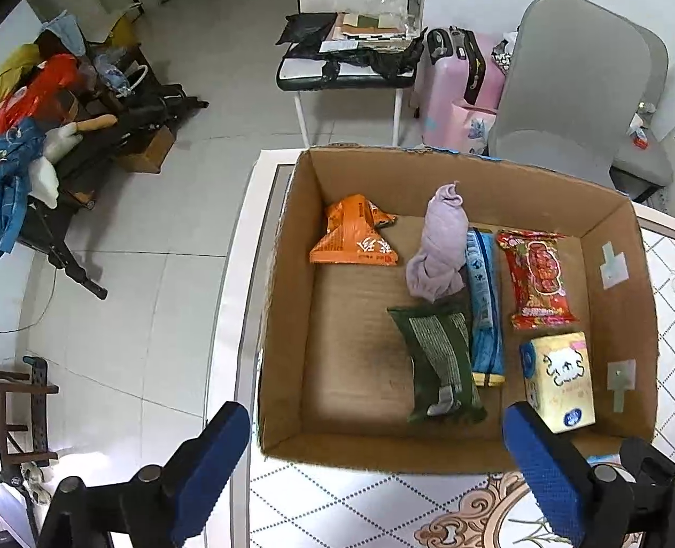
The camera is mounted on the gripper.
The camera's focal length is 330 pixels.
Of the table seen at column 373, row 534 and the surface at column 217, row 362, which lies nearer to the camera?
The table seen at column 373, row 534.
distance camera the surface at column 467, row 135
~88.7 cm.
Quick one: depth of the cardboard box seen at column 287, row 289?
~26.3 cm.
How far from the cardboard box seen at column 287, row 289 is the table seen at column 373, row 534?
~26.2 cm.
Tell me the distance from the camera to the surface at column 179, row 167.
~136.2 cm.
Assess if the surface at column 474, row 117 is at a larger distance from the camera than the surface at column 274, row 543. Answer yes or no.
Yes.
